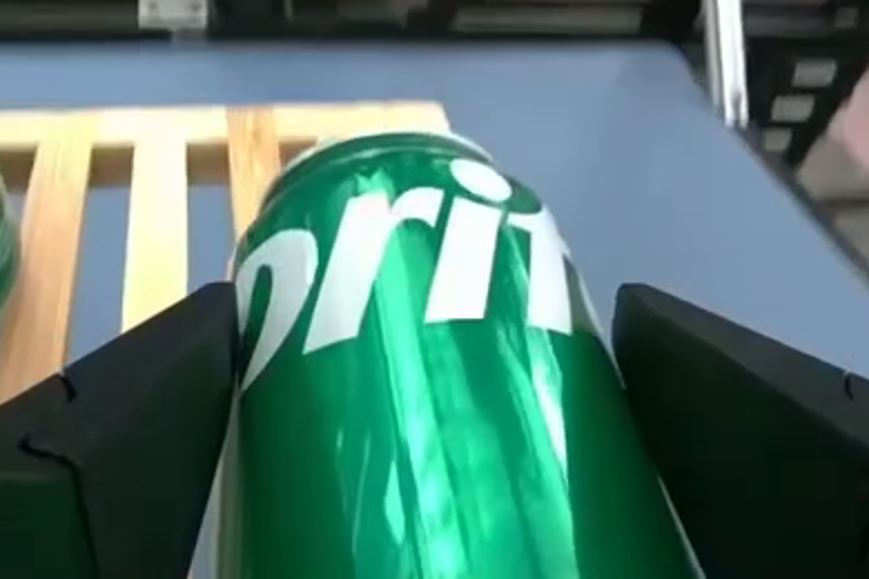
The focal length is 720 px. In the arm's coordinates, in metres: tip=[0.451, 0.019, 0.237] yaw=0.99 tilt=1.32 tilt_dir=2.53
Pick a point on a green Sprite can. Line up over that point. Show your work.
Green Sprite can: at (440, 466)
Spot straight below the gripper: (428, 317)
Gap right in the picture ≈ -0.004 m
Gap up in the picture ≈ -0.035 m
Picture right, in the arm's axes = (cos(yaw), sin(yaw)) = (cos(0.99), sin(0.99)) = (0.549, 0.836)
Picture up, in the arm's axes = (-sin(yaw), cos(yaw)) = (-0.836, 0.549)
Move = gap right × picture right + gap up × picture up = -0.004 × (0.549, 0.836) + (-0.035) × (-0.836, 0.549) = (0.027, -0.023) m
Goal = tip + move = (0.451, 0.019) + (0.027, -0.023) = (0.478, -0.004) m
Distance to move = √(0.027² + (-0.023)²) = 0.035 m
Lined up to begin with (within 0.02 m)? 0.035 ≥ 0.02, so no
